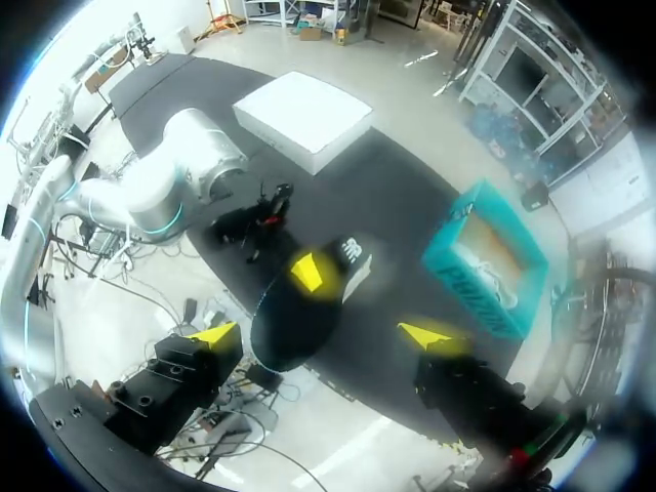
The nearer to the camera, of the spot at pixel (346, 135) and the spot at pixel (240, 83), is the spot at pixel (346, 135).
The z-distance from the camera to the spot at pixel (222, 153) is 0.254m.
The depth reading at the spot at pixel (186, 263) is 1.299m.
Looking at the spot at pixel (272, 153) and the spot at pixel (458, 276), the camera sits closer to the spot at pixel (458, 276).
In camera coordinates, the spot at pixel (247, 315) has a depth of 1.134m.
